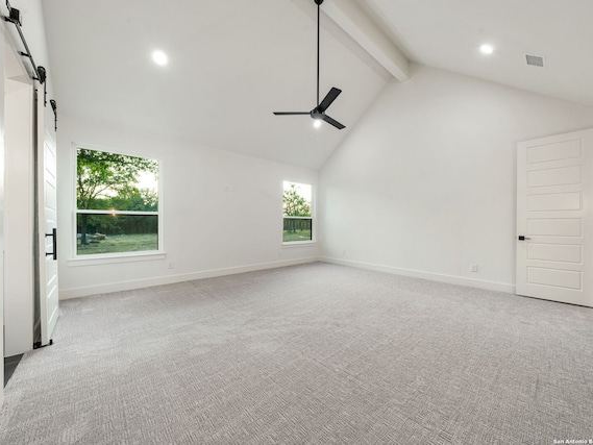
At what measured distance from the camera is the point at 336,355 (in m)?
2.26

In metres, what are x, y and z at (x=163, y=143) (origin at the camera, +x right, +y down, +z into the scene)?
(-2.33, -1.39, 4.82)

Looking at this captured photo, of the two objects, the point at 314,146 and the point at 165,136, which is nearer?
the point at 165,136

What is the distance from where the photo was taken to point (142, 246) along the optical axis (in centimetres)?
472

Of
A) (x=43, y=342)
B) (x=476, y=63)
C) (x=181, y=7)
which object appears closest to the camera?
(x=43, y=342)

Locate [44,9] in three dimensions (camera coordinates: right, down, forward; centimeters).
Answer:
(-258, -218, 288)

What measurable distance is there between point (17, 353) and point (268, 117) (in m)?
4.53

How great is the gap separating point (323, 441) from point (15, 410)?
74.1 inches

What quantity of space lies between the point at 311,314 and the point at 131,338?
73.9 inches

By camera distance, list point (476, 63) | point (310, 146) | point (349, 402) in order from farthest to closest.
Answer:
point (310, 146) > point (476, 63) > point (349, 402)

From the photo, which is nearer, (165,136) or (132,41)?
(132,41)

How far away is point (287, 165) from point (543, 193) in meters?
4.92

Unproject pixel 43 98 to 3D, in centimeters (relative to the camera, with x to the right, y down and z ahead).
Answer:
(-228, -112, 253)

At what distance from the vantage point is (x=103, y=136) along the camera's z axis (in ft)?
14.1

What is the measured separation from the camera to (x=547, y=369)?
77.8 inches

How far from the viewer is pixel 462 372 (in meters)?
1.97

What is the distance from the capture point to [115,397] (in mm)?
1811

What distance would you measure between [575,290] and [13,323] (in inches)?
247

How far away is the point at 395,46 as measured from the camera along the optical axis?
457 centimetres

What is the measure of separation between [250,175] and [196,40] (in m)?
2.83

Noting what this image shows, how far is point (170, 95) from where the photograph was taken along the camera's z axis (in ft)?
13.5

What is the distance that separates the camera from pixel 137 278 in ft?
14.9
